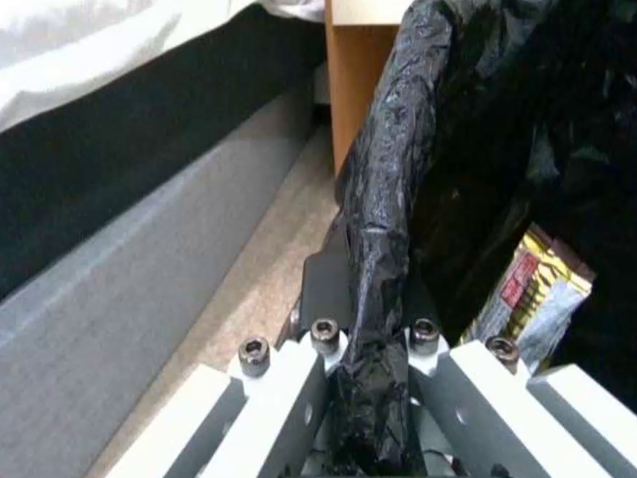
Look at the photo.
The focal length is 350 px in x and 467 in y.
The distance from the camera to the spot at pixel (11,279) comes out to 34.8 centimeters.
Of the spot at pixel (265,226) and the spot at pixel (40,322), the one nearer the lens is the spot at pixel (40,322).
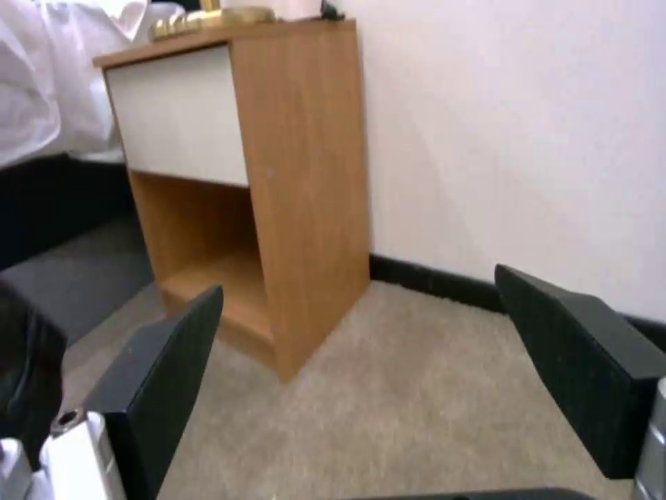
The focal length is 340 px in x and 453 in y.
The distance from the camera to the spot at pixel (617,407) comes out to 7.4 centimeters.
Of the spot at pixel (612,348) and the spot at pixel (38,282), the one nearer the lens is the spot at pixel (612,348).
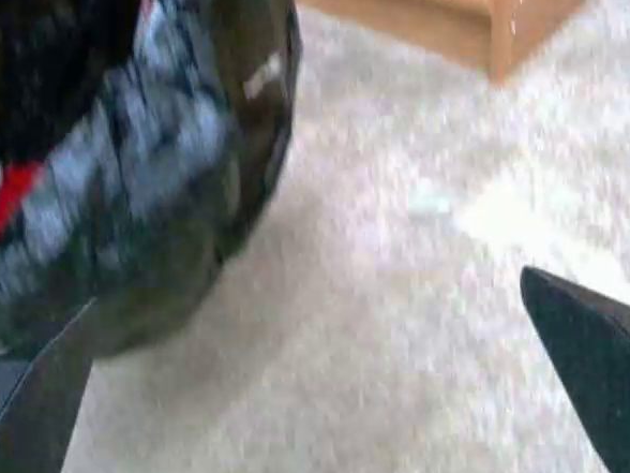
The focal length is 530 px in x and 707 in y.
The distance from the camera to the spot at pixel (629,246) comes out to 42.5 centimeters.
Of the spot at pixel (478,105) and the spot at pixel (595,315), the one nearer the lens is the spot at pixel (595,315).
